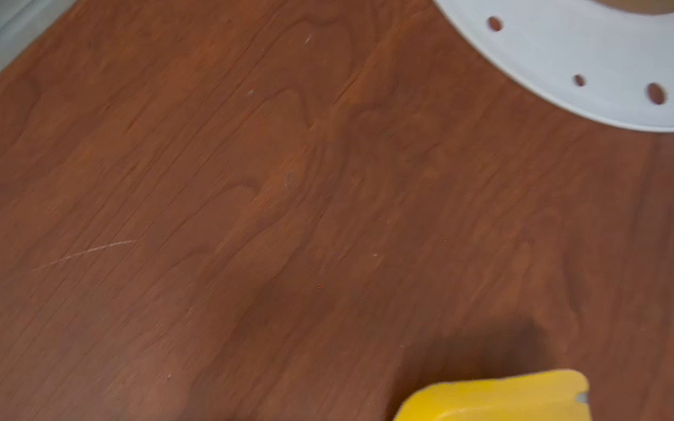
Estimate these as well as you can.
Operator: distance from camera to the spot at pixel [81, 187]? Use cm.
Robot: 15
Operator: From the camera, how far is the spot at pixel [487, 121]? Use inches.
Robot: 8
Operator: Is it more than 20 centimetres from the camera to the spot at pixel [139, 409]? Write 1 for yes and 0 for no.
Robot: 0
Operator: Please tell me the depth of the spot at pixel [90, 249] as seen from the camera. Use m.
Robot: 0.15
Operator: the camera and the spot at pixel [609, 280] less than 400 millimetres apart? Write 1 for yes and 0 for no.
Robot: 1
